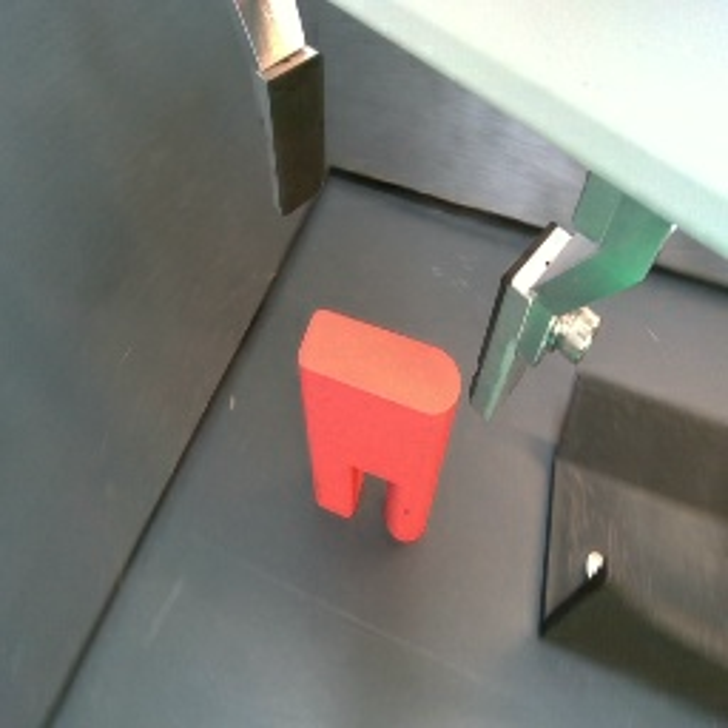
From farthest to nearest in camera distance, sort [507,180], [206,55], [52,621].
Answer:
[507,180] > [206,55] > [52,621]

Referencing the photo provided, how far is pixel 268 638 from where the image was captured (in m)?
0.223

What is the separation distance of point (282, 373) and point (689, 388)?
0.879 feet

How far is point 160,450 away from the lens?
0.820 feet

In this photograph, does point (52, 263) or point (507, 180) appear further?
point (507, 180)

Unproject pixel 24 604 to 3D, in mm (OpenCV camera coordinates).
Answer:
(-150, 80, 199)

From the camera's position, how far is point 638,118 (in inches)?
2.41

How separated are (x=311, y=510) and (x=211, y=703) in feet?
0.279

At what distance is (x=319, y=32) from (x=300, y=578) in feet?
1.064

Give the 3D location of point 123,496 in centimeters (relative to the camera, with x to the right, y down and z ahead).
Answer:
(-12.2, 5.1, 23.3)

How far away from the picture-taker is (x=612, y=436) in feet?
0.819

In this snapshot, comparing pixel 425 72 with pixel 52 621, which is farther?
pixel 425 72

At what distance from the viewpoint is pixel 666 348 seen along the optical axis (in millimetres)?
305

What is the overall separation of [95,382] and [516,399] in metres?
0.246

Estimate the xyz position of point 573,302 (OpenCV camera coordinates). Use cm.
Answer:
(5.0, -1.1, 10.2)

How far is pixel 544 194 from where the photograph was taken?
13.45 inches

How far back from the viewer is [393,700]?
211 millimetres

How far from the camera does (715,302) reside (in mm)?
324

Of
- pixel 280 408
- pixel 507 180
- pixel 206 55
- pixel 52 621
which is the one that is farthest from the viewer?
pixel 507 180

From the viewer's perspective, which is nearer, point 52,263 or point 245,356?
point 52,263

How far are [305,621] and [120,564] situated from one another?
0.323 feet

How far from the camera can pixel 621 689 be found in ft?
0.697

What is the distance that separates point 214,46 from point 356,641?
30.2 cm
